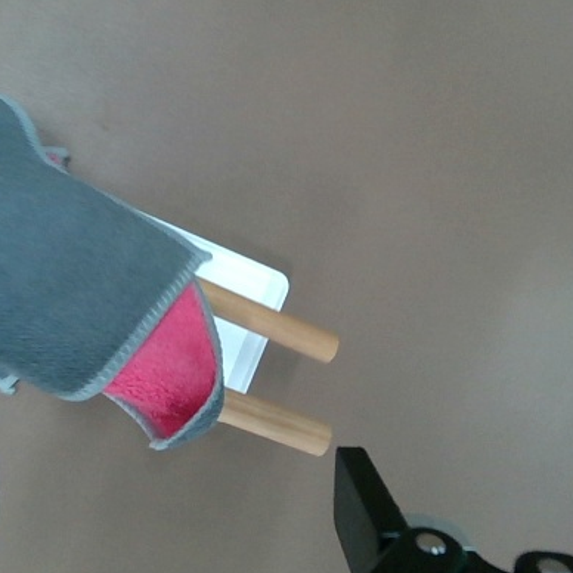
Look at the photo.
left/right distance from the fingertips to the cloth @ 22,272
Give it in centimetres. Reply in plain English.
The sideways correction needed to align the end effector with the cloth @ 22,272 is 6.2 centimetres left.
